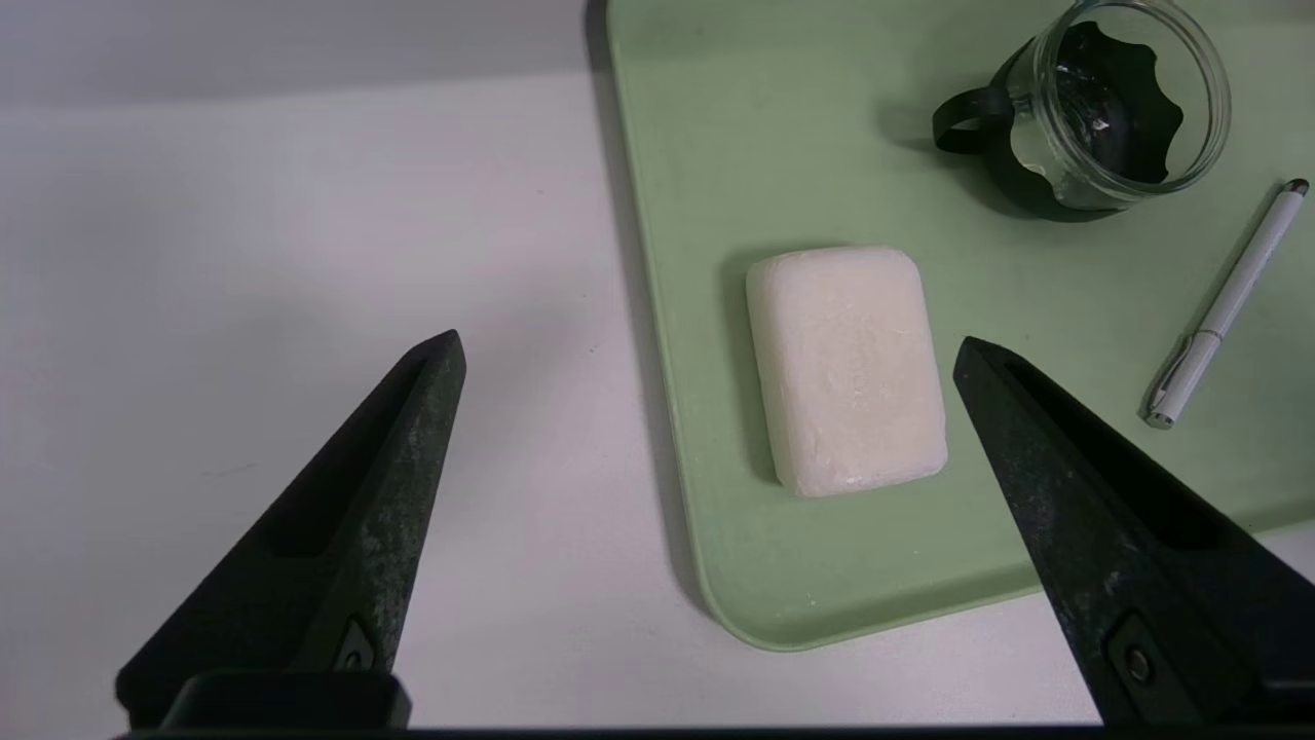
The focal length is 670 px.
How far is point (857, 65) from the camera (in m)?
0.272
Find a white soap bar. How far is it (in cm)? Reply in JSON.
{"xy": [837, 306], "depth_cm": 23.1}
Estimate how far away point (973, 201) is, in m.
0.275
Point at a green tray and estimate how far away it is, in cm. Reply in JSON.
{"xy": [783, 94], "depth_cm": 26.5}
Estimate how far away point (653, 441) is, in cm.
24.4
